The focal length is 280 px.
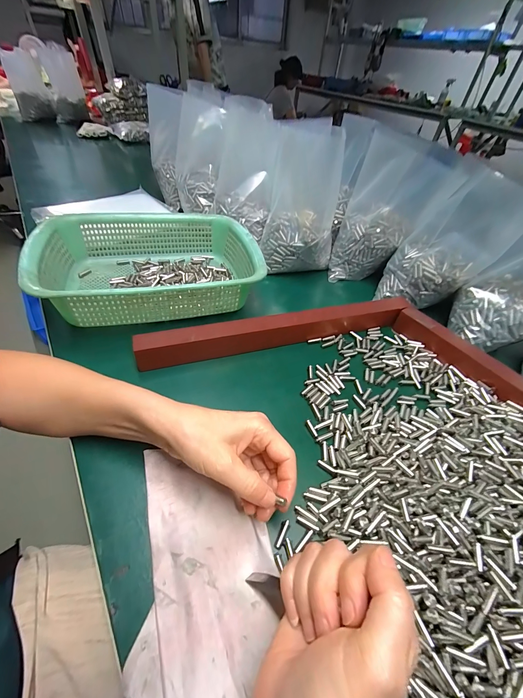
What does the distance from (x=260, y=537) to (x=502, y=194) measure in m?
0.465

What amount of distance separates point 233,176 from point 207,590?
62.8 cm

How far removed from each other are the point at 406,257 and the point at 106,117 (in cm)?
145.0

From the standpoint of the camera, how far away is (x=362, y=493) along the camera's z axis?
0.803 feet

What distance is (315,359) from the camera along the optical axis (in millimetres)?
375

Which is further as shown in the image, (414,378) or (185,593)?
(414,378)

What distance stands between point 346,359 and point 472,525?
0.683ft

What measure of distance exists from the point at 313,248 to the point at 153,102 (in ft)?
1.678

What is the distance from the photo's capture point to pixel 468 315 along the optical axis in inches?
15.48

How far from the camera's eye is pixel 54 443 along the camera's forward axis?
60.0 cm

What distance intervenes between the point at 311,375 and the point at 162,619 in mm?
261

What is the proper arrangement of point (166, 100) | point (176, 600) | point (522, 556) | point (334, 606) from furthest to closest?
point (166, 100) → point (522, 556) → point (176, 600) → point (334, 606)

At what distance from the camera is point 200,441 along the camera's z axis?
206 millimetres

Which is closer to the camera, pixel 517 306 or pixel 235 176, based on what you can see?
pixel 517 306

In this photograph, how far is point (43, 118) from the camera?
1.155 metres

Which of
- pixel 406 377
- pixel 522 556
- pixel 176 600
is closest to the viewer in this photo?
pixel 176 600

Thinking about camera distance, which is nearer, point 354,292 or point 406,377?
point 406,377

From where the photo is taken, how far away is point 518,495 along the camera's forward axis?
0.260 m

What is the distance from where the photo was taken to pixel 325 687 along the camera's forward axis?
118mm

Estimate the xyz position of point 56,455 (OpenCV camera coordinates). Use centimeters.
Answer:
(-44.3, 22.8, 59.7)

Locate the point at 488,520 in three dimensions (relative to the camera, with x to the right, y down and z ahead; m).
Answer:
(0.194, 0.147, 0.237)

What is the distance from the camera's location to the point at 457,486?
0.259m

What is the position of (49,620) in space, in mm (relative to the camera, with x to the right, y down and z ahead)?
(-226, 290, 295)
